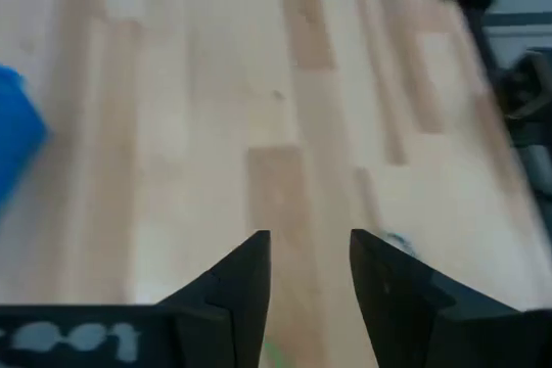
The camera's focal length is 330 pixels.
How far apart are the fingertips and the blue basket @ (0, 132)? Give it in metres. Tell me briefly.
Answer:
About 0.231m straight-line.
